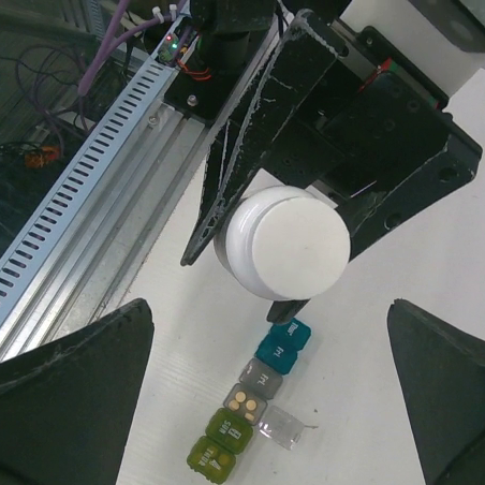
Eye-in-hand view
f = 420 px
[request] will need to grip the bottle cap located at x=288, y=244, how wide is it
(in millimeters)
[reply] approximately 50 millimeters
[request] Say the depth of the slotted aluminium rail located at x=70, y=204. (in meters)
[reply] approximately 0.455 meters
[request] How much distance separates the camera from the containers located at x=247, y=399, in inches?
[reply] approximately 16.0 inches
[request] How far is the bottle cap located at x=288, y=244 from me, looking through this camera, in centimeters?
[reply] approximately 15.5 centimeters
